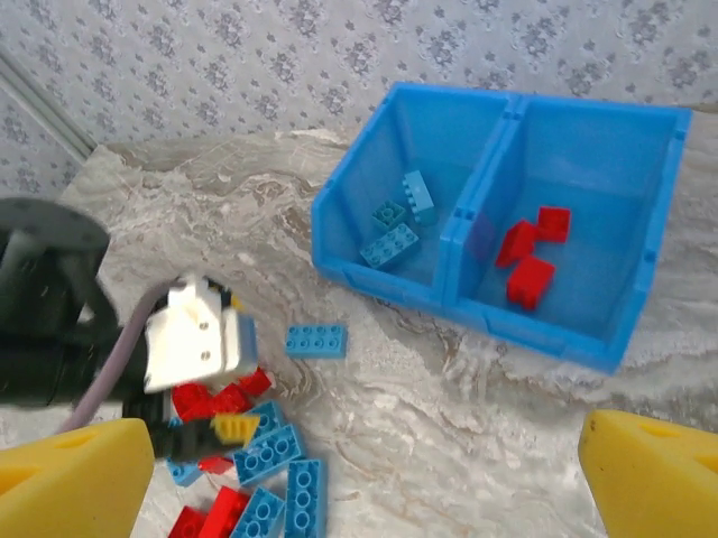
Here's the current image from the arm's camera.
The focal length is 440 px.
[request] If a crop box centered on the light blue lego at (305, 516) were slid until it was centered on the light blue brick at (415, 187), would it slide right or left?
[reply] right
[request] If the light blue lego at (305, 516) and the light blue brick at (415, 187) are sorted by x with reverse=True, which ends up last, the light blue brick at (415, 187) or the light blue lego at (305, 516)?
[reply] the light blue lego
[request] A hand reaching in from which edge of the photo is less likely to knock the blue bin at (497, 156), right or left?
[reply] left
